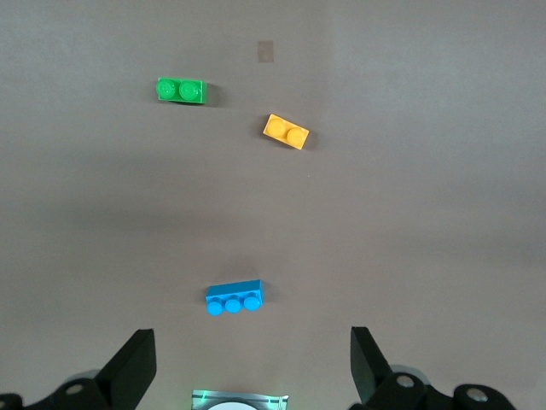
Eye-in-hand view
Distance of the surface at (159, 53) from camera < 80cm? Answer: yes
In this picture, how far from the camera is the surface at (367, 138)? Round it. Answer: About 53cm.
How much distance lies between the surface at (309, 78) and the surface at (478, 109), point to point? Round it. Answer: That's roughly 27cm.
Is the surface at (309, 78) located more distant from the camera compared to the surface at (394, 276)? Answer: no
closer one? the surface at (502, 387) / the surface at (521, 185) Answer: The surface at (521, 185) is the nearer one.
